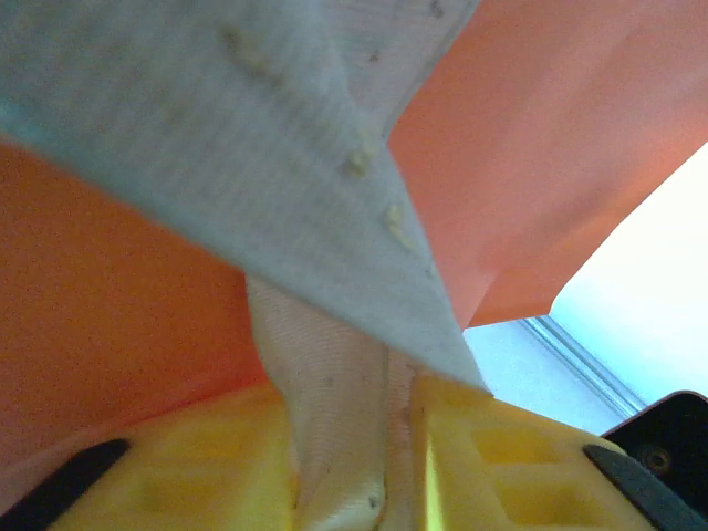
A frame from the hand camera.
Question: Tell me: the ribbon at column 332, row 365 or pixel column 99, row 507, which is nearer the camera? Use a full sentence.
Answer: Between the ribbon at column 332, row 365 and pixel column 99, row 507, the one more in the foreground is pixel column 99, row 507.

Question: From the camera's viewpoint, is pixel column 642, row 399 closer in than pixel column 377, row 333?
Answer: No.

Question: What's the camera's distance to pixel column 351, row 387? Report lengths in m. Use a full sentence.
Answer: The distance from the camera to pixel column 351, row 387 is 0.082 m.

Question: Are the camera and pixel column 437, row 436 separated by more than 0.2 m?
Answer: No.

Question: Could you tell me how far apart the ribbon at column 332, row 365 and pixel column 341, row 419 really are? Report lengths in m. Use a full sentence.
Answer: Measured point to point, the ribbon at column 332, row 365 and pixel column 341, row 419 are 0.011 m apart.

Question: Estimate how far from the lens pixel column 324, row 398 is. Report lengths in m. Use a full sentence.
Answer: Seen from the camera, pixel column 324, row 398 lies at a depth of 0.082 m.

